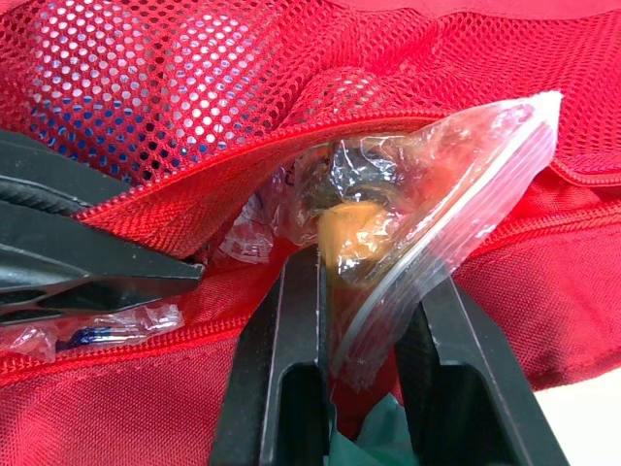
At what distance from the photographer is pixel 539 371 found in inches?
3.52

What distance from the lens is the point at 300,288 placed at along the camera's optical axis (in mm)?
69

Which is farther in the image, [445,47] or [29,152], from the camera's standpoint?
[445,47]

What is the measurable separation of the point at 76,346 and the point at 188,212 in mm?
50

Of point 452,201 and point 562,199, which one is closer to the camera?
point 452,201

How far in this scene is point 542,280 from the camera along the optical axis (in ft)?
0.30

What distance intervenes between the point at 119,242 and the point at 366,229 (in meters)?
0.05

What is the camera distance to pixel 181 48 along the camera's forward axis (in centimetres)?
11.0

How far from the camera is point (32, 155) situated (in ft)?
0.24

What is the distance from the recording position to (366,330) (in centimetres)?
7.0

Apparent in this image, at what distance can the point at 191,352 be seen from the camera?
3.97 inches

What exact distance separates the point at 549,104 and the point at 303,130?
0.05 m

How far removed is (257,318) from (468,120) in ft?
0.18

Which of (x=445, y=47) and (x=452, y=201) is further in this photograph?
(x=445, y=47)

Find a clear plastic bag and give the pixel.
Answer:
[408, 204]

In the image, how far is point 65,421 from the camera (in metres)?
0.10

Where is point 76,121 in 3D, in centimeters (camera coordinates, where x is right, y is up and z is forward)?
(-6.6, 3.1, 10.5)

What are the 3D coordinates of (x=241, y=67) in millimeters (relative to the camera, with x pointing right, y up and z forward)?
(-21, 48, 110)
